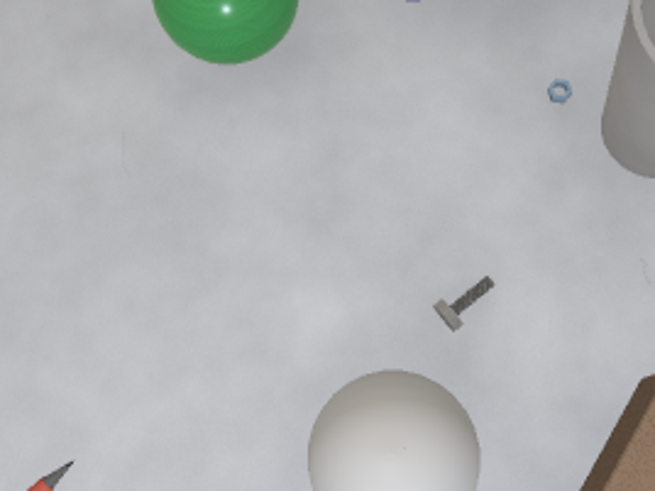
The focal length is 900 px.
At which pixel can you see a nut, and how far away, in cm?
(560,84), 40.7 cm

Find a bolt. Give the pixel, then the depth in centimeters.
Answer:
(463, 304), 38.4 centimeters

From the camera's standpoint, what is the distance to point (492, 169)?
1.327 ft

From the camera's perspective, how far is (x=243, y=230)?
411mm

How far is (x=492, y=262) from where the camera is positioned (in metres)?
0.395

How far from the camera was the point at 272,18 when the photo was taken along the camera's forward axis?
385 mm

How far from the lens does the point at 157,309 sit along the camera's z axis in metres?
0.408

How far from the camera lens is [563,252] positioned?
39.2 cm

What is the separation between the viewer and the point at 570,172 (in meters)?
0.400
